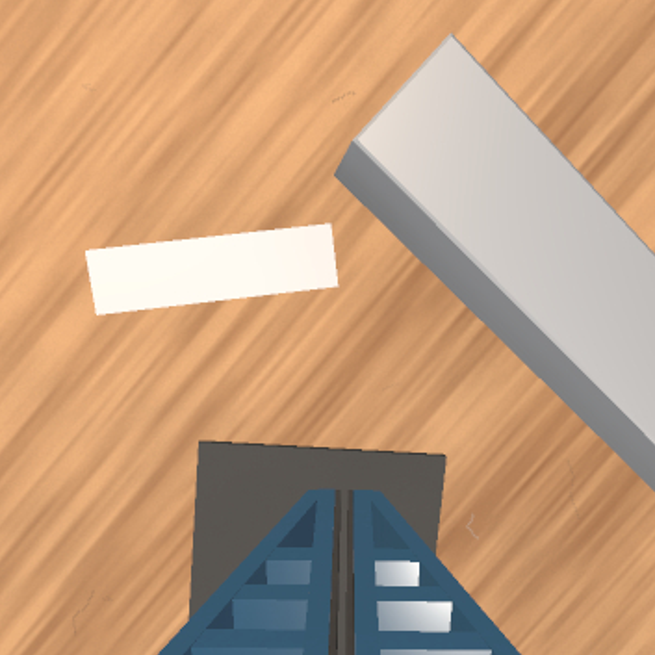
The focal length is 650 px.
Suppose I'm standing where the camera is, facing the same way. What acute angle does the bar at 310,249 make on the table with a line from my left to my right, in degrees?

7 deg

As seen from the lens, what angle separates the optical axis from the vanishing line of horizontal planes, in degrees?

83 deg

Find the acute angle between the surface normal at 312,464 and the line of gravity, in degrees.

0 deg

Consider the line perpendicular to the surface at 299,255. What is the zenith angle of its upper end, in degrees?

0 deg

